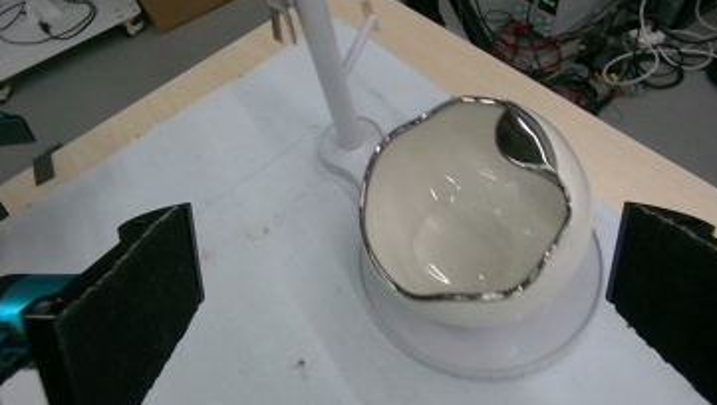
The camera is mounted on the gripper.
Prompt: Where along the depth axis is point (x=543, y=340), counting from the camera in millimeters? Return JSON.
Response: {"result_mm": 267}

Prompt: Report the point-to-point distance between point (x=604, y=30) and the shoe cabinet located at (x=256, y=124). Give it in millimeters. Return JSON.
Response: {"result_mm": null}

Prompt: The egg-shaped bowl located at (x=467, y=233) is how far from the camera in millimeters? Return JSON.
Response: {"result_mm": 313}

